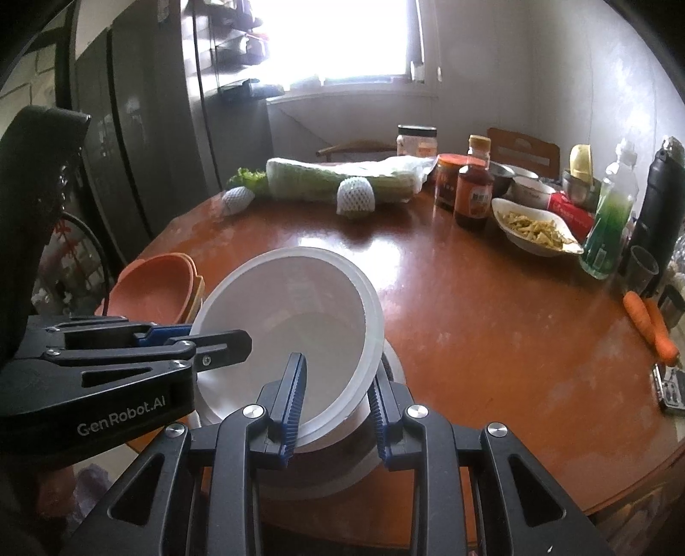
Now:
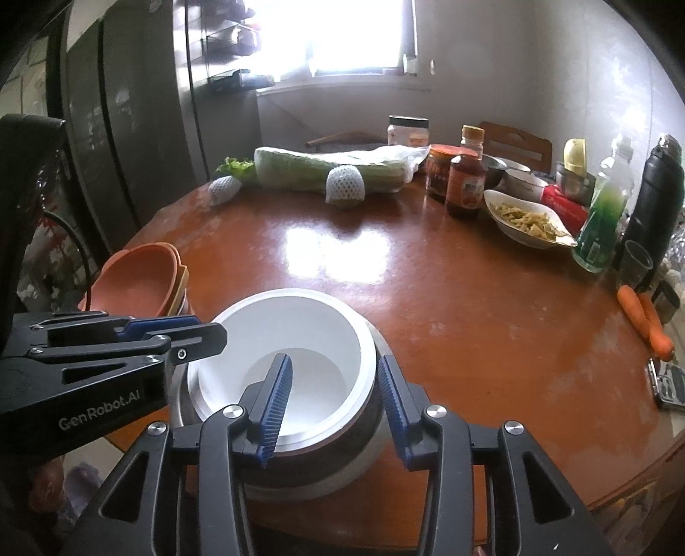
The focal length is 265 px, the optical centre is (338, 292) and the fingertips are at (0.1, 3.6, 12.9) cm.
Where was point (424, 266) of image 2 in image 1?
[431, 277]
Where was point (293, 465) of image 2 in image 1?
[299, 465]
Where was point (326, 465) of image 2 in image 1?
[333, 466]
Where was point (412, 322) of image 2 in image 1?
[419, 332]
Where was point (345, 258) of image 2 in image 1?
[356, 269]
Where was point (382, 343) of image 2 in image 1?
[390, 352]
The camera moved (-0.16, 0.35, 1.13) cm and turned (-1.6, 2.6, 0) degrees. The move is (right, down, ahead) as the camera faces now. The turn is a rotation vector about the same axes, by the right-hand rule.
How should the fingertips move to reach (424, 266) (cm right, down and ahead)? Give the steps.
In image 1: (431, 277)
Lens distortion: small
Corrected for the turn = (431, 277) rotated by (1.6, -2.6, 0) degrees = (418, 270)
Shift in x = 418 - 424 = -6 px, too small to triangulate
Estimated depth ≈ 29.6 cm
Right of the camera ≈ 10.0 cm
Down from the camera ≈ -3.1 cm
From the fingertips = (right, down, depth) - fingertips = (10.0, -3.1, 29.6) - (0.1, 3.6, 12.9) = (9.9, -6.7, 16.7) cm
Would the fingertips close on that exact spot? no
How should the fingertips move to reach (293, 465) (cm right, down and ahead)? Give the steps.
In image 1: (299, 465)
Lens distortion: too large to triangulate
Estimated depth ≈ 11.1 cm
Right of the camera ≈ -2.2 cm
Down from the camera ≈ 8.7 cm
From the fingertips = (right, down, depth) - fingertips = (-2.2, 8.7, 11.1) - (0.1, 3.6, 12.9) = (-2.3, 5.1, -1.8) cm
Would the fingertips close on that exact spot? no
